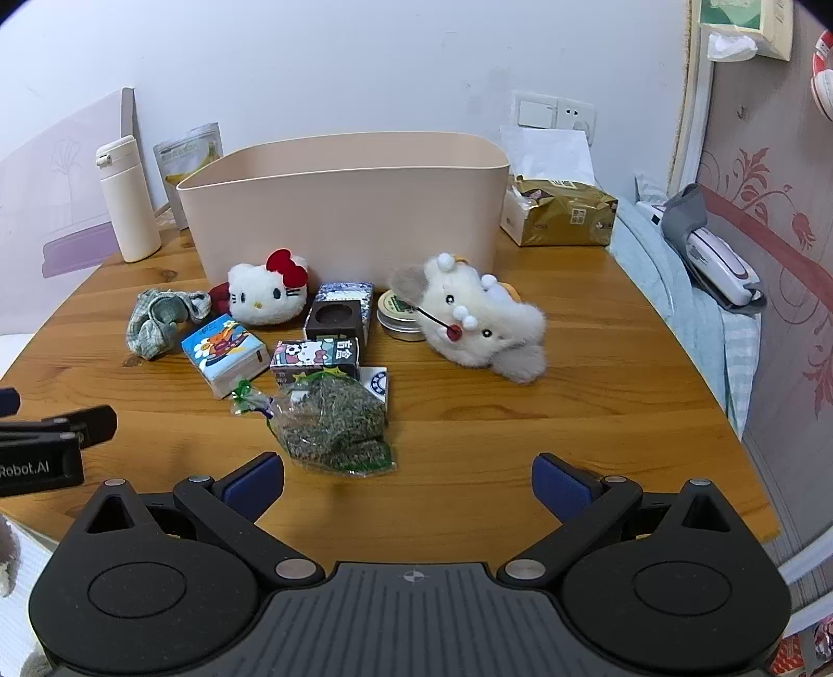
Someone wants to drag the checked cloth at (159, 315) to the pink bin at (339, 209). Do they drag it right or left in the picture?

right

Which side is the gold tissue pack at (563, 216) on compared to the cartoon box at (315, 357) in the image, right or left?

right

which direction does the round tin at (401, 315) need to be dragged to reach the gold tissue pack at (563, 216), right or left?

right

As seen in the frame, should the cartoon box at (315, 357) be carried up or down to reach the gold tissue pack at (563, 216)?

up

